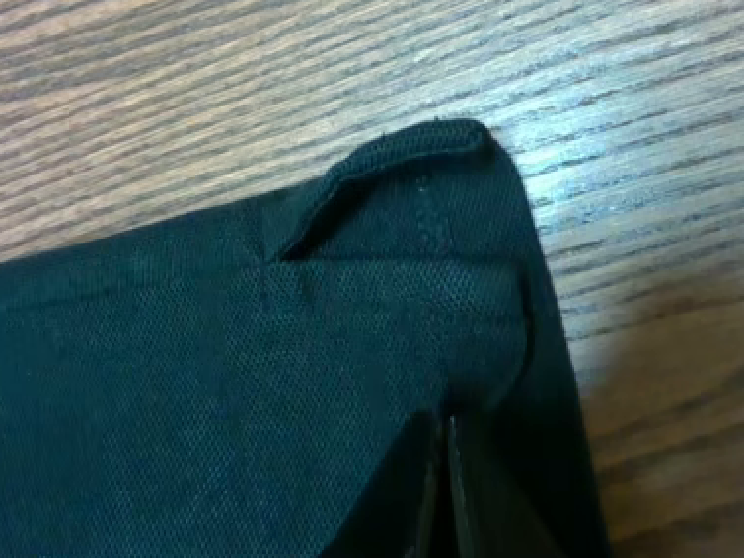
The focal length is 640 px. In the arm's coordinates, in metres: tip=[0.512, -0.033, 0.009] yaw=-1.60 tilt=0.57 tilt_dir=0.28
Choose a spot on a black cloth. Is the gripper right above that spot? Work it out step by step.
Black cloth: pixel (125, 401)
Spot straight below the gripper: (458, 425)
Offset right in the image ≈ -0.065 m
Offset up in the image ≈ 0.001 m
Image right, in the arm's axes = (cos(yaw), sin(yaw)) = (cos(-1.60), sin(-1.60)) = (-0.029, -1.000)
Image up, in the arm's axes = (-sin(yaw), cos(yaw)) = (1.000, -0.029)
Move = offset right × image right + offset up × image up = -0.065 × (-0.029, -1.000) + 0.001 × (1.000, -0.029) = (0.003, 0.065) m
New position = tip + move = (0.512, -0.033) + (0.003, 0.065) = (0.515, 0.032) m
Length of the move = √(0.003² + 0.065²) = 0.065 m
Lined up (within 0.02 m)? 0.065 ≥ 0.02, so no
